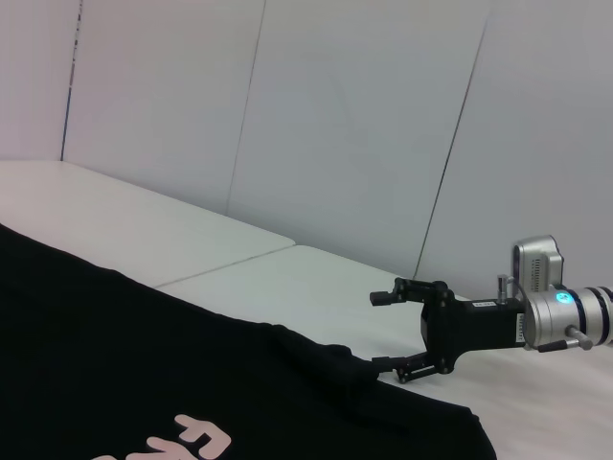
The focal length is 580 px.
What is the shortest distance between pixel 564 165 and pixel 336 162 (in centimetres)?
33.4

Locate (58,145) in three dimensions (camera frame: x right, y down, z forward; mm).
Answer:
(-457, -167, 1116)

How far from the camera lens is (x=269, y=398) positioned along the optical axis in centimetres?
47.2

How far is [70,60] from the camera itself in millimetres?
1074

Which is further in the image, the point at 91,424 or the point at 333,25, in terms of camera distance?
the point at 333,25

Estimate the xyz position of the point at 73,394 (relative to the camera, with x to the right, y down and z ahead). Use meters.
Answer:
(-0.162, 0.116, 0.422)

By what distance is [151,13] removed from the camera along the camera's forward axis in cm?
101.8

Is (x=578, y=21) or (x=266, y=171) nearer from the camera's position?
(x=578, y=21)

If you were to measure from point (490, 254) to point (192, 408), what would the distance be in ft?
1.92

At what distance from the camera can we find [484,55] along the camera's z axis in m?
0.84

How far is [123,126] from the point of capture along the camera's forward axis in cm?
107.8

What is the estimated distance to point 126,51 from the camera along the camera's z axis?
3.434ft

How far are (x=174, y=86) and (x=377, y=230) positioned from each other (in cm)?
43.6

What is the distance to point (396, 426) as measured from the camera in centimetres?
46.7

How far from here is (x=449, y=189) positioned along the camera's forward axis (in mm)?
888

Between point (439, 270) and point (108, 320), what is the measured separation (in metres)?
0.54

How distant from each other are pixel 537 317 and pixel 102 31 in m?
0.89

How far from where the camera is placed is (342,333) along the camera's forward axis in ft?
2.11

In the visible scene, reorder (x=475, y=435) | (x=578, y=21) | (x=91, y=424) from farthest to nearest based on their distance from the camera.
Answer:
(x=578, y=21) → (x=475, y=435) → (x=91, y=424)

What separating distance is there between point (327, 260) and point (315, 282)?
0.12 metres

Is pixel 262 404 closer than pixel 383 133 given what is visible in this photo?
Yes

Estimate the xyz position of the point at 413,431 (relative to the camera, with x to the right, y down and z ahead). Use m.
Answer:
(0.090, 0.158, 0.465)

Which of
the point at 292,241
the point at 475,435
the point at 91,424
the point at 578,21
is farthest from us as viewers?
the point at 292,241
